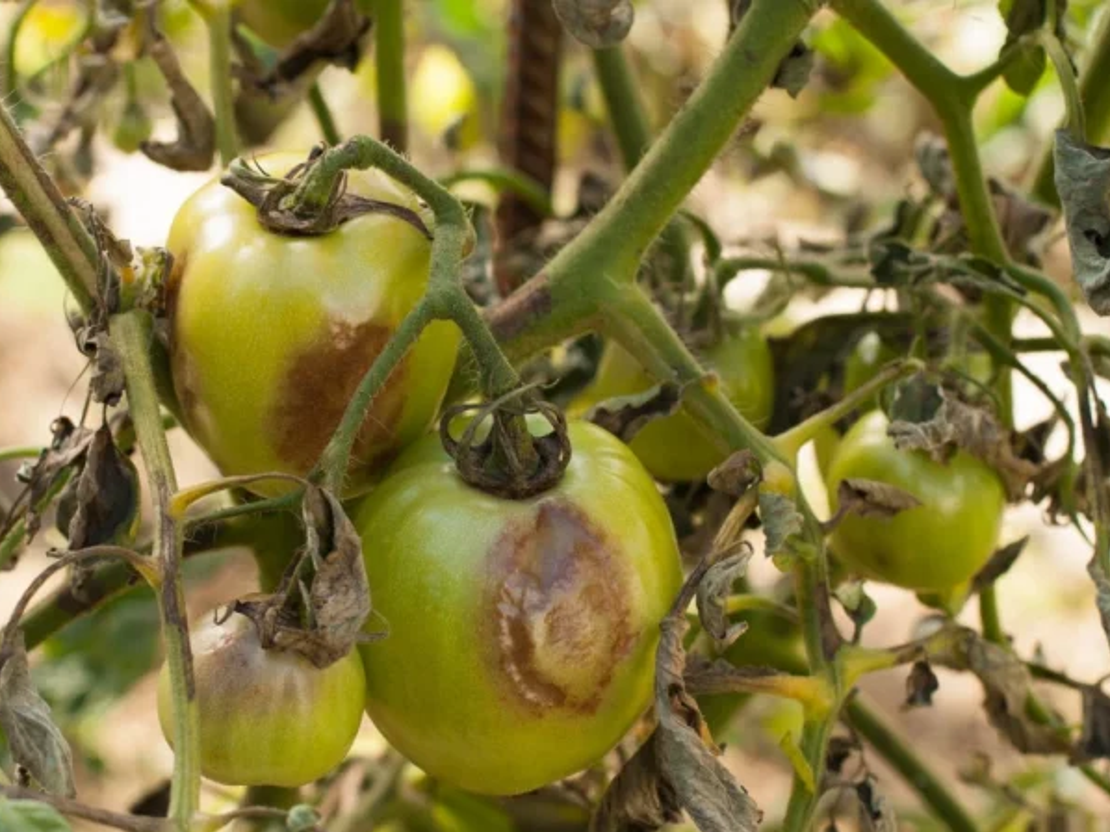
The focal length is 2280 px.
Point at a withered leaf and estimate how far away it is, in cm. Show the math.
Position in the image: (316, 589)
Edges: (301, 654), (338, 502)
Size in pixels = √((338 − 301)² + (654 − 502)²) = 156 px
Physical size ≈ 3.1 cm
Distance from the camera = focal length × physical size / size in pixels = 2280 × 3.1 / 156 = 45.3 cm
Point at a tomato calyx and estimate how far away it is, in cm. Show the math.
Position in the image: (299, 210)
Edges: (219, 181), (429, 229)
Size in pixels = √((429 − 219)² + (229 − 181)²) = 215 px
Physical size ≈ 4.6 cm
Distance from the camera = focal length × physical size / size in pixels = 2280 × 4.6 / 215 = 48.8 cm
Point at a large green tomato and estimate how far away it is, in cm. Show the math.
Position in the image: (513, 615)
Edges: (438, 775), (598, 429)
Size in pixels = √((598 − 438)² + (775 − 429)²) = 381 px
Physical size ≈ 8.1 cm
Distance from the camera = focal length × physical size / size in pixels = 2280 × 8.1 / 381 = 48.5 cm
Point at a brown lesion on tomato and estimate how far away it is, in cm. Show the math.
Position in the image: (557, 611)
Edges: (555, 500), (559, 710)
Size in pixels = √((559 − 555)² + (710 − 500)²) = 210 px
Physical size ≈ 4.4 cm
Distance from the camera = focal length × physical size / size in pixels = 2280 × 4.4 / 210 = 47.8 cm
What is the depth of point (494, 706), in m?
0.480
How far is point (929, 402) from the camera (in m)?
0.549
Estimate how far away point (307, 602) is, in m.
0.445
